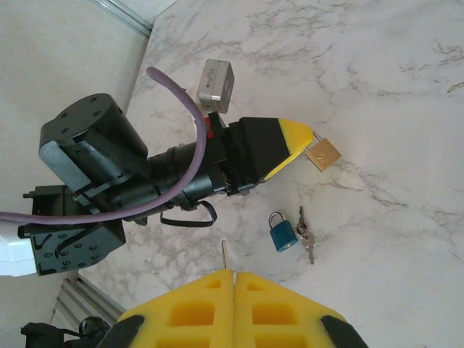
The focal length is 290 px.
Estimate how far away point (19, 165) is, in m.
0.639
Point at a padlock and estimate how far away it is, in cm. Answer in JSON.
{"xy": [284, 238], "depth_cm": 29.1}
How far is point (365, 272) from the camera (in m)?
0.241
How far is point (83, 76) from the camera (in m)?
0.735
